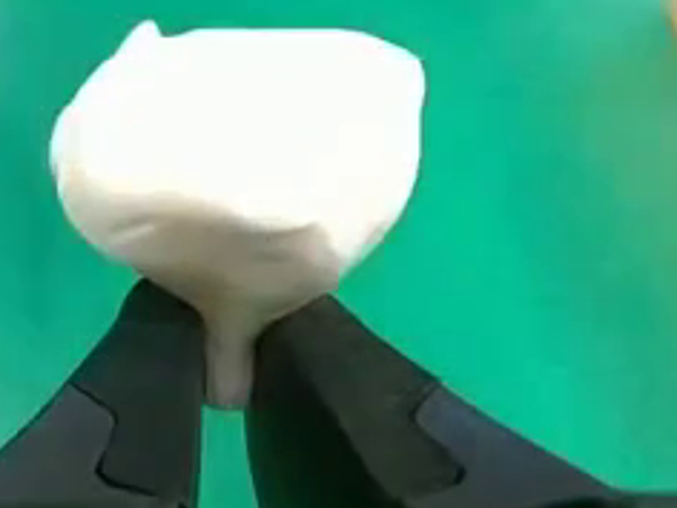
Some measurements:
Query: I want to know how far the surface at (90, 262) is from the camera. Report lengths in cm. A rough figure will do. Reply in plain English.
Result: Measured from the camera, the surface at (90, 262) is 29cm away.
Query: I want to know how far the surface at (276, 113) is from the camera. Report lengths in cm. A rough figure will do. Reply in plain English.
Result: Measured from the camera, the surface at (276, 113) is 9cm away.
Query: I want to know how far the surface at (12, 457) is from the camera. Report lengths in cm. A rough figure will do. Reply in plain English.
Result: Measured from the camera, the surface at (12, 457) is 6cm away.
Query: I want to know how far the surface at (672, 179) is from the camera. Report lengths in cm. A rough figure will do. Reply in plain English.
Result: Measured from the camera, the surface at (672, 179) is 35cm away.
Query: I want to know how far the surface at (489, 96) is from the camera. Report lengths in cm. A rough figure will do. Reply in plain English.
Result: Measured from the camera, the surface at (489, 96) is 34cm away.
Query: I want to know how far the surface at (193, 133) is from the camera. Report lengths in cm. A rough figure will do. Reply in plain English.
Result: Measured from the camera, the surface at (193, 133) is 9cm away.
